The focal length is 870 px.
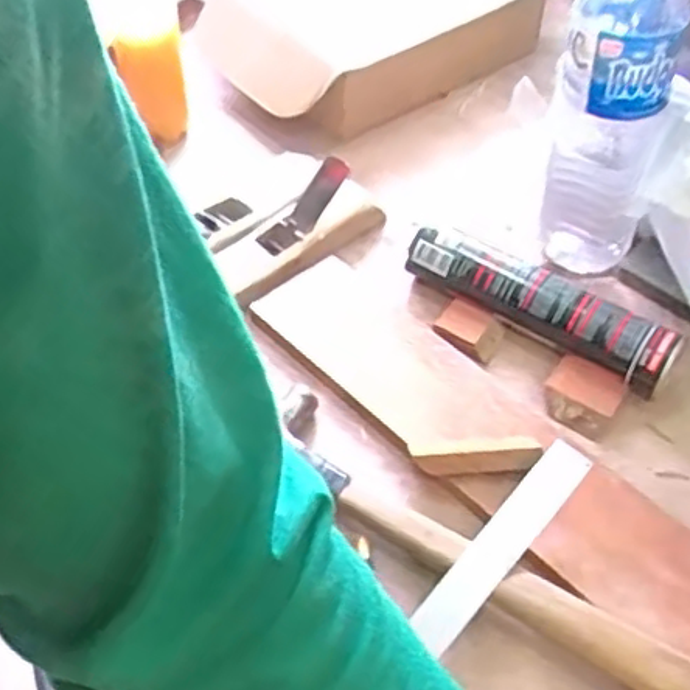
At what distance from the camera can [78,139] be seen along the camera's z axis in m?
0.204

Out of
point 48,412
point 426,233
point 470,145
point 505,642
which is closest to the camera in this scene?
point 48,412

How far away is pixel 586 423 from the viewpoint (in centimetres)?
58.3

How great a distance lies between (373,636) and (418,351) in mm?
338

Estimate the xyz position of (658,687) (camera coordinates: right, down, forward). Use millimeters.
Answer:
(167, 183, 456)

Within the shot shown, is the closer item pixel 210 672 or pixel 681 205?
pixel 210 672

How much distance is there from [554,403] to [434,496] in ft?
0.358

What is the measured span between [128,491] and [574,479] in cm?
34.5

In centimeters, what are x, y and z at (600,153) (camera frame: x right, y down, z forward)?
(17.7, -13.3, 59.2)

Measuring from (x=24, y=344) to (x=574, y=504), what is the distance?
39.6 cm

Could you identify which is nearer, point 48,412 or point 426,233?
point 48,412

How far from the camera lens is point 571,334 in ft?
1.971

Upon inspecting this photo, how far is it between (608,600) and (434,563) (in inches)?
4.00

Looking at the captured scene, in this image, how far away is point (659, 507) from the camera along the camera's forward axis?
0.535 m

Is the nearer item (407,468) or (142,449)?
(142,449)

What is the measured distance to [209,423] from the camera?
267mm

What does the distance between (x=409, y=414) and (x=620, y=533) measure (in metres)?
0.157

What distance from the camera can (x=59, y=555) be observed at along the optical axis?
0.244 metres

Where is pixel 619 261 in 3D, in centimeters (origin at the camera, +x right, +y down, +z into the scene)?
(21.1, -6.4, 65.9)

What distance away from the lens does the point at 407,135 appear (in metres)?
0.815

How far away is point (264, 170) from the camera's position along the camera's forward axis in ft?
2.700

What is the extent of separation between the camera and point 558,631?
480mm

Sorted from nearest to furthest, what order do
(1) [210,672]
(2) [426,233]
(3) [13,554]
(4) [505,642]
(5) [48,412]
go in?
(5) [48,412], (3) [13,554], (1) [210,672], (4) [505,642], (2) [426,233]
